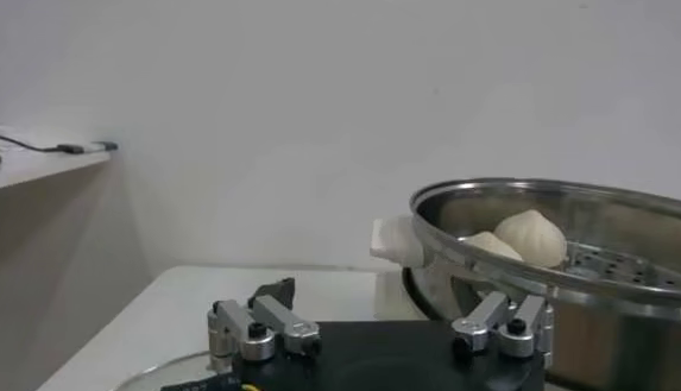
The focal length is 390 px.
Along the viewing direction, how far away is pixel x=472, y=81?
The distance from the camera to pixel x=472, y=81 comes out to 62.9 centimeters.
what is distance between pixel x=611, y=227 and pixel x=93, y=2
The segment joining pixel x=611, y=227 and pixel x=93, y=2 has a length of 80.2 centimeters.
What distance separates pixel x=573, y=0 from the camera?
The camera is separated from pixel x=573, y=0 by 59.2 centimeters.
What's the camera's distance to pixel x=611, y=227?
The range from the camera to pixel x=611, y=227 is 41.8 centimeters.
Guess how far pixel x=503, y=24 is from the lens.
The distance from the camera to pixel x=503, y=24 is 60.5 centimeters.
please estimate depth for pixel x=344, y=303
The camera is separated from pixel x=344, y=303 by 60.5 centimeters.
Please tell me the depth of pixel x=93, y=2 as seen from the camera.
The distance between the lens and pixel x=93, y=2 is 62.9 centimeters.
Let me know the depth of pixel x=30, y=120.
From the viewpoint of this photo, pixel x=30, y=120 is 67.9 centimeters away.
